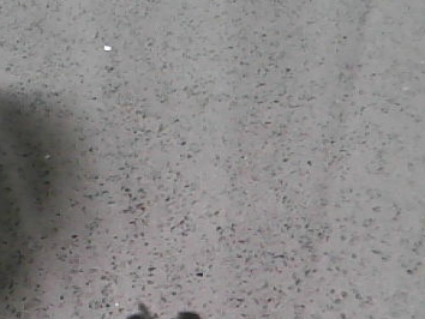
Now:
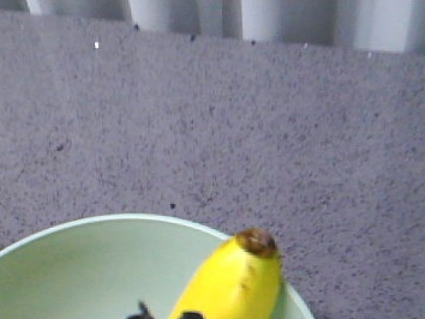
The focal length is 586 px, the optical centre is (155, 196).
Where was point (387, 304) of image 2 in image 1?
[56, 70]
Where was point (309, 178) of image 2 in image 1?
out of view
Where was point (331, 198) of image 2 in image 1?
[5, 6]
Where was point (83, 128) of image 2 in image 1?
out of view
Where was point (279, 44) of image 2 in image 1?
out of view
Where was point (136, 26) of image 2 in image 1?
out of view
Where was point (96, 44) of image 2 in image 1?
out of view
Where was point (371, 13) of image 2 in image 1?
out of view
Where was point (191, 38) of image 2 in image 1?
out of view
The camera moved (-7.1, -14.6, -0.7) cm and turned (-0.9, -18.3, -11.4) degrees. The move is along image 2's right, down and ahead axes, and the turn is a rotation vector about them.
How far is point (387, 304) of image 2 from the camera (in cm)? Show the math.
In image 1: (56, 70)
Lens distortion: small
With the camera's turn undone = (56, 70) rotated by (0.9, 18.3, 11.4) degrees = (272, 61)
Parallax in y = 61 - 304 = -243 px
Pixels from centre = 61 - 196 = -135 px
Depth = (focal length · move down - pixels from centre · move ahead) / parallax = (586 · (-14.6) - (-135) · (-0.7)) / (-243) = (-8555.6 - 94.5) / (-243) = -8650.1 / (-243) = 35.6 cm
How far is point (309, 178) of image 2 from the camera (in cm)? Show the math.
In image 1: out of view, so can't triangulate
Depth by eye ≈ 44.6 cm
